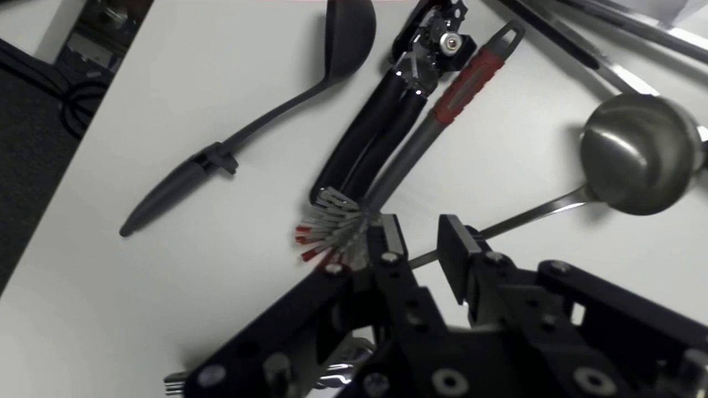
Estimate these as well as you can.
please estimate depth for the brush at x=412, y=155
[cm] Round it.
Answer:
The brush at x=412, y=155 lies at roughly 33 cm from the camera.
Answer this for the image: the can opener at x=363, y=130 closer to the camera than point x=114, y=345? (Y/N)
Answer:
Y
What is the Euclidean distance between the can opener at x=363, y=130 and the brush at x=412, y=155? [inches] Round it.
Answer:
A straight line from the can opener at x=363, y=130 to the brush at x=412, y=155 would be 2 in long.
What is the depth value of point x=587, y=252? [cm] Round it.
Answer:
The camera sees point x=587, y=252 at a depth of 32 cm.
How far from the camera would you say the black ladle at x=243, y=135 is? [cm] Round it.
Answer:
Looking through the camera, the black ladle at x=243, y=135 is about 34 cm away.
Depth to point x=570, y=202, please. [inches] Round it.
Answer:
Relative to the camera, point x=570, y=202 sits at a depth of 13 in.
